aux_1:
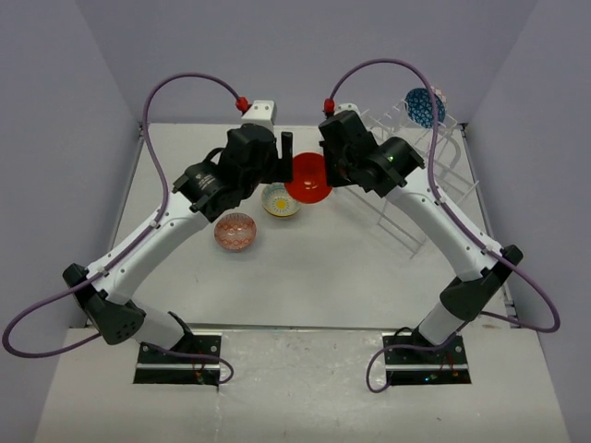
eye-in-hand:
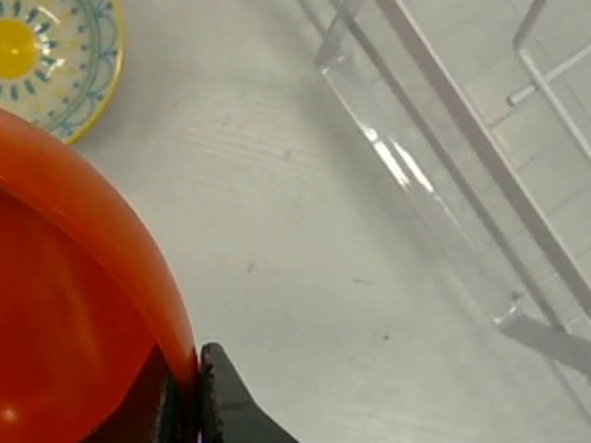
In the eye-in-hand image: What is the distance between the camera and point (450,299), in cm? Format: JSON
{"estimate_cm": 44.5}
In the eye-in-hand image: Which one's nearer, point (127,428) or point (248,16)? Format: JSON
{"estimate": "point (127,428)"}
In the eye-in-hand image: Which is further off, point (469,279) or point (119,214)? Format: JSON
{"estimate": "point (469,279)"}
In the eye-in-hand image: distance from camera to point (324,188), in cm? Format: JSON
{"estimate_cm": 43.8}
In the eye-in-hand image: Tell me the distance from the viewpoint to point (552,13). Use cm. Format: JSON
{"estimate_cm": 44.5}
